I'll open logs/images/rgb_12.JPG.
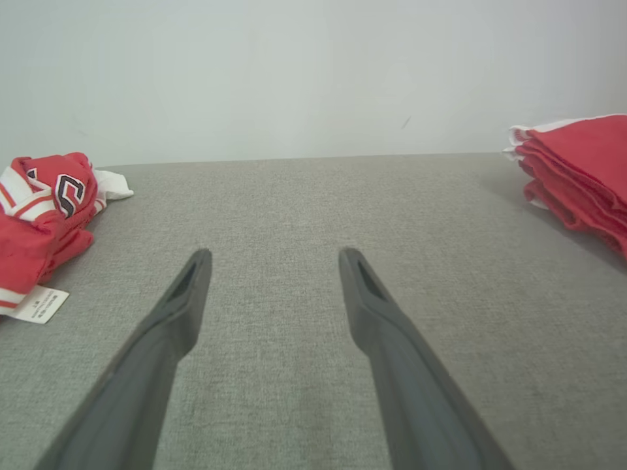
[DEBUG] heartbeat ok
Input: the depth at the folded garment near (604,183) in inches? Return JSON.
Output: {"estimate_in": 9.7}
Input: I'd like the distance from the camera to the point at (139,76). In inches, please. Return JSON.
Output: {"estimate_in": 18.9}
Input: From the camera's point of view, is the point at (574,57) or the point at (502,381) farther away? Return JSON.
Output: {"estimate": "point at (574,57)"}
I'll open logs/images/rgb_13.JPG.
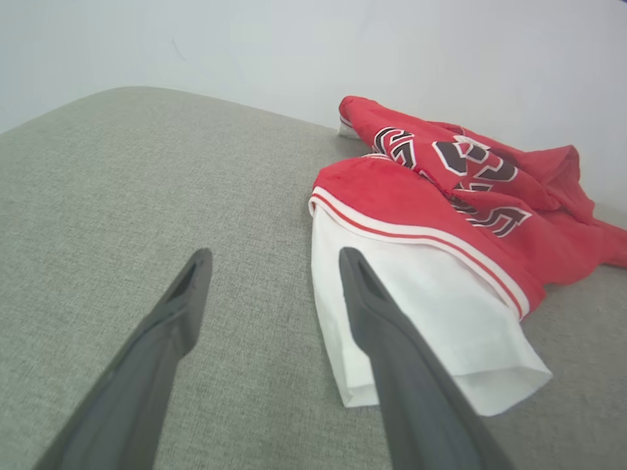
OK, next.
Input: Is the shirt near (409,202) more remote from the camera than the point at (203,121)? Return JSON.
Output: {"estimate": false}
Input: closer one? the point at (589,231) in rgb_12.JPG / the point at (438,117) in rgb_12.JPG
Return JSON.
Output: {"estimate": "point at (589,231) in rgb_12.JPG"}
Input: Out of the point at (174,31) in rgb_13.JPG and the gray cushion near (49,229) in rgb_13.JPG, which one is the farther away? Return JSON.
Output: {"estimate": "point at (174,31) in rgb_13.JPG"}
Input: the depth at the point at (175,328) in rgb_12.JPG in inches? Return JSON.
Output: {"estimate_in": 2.9}
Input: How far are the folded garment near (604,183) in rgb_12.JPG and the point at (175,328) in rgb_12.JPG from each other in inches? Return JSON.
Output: {"estimate_in": 11.9}
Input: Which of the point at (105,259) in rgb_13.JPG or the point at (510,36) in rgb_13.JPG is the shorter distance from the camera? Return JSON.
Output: {"estimate": "point at (105,259) in rgb_13.JPG"}
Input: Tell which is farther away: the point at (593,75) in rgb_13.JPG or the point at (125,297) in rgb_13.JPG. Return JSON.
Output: {"estimate": "point at (593,75) in rgb_13.JPG"}
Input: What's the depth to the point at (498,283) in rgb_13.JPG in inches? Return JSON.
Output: {"estimate_in": 7.8}
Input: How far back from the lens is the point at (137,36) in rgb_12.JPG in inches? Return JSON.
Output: {"estimate_in": 17.8}
